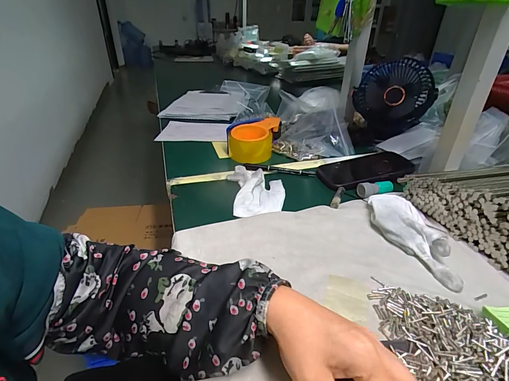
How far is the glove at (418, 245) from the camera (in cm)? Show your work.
Opposite edges: (369, 196), (463, 285)
True size ≈ 17.7 cm
Size in pixels = √((463 − 369)² + (285 − 196)²) = 129 px
Focal length ≈ 300 px
Distance = focal length × true size ÷ size in pixels = 300 × 17.7 ÷ 129 = 41.2 cm
